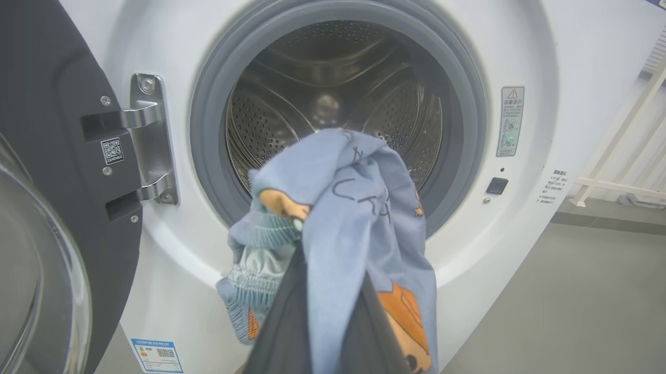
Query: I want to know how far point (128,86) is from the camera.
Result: 0.224 m
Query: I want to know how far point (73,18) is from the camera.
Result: 0.185 m
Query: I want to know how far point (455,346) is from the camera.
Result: 0.475 m
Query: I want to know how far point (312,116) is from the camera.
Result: 0.588 m
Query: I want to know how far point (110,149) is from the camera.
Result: 0.204 m
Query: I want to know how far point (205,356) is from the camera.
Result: 0.427 m
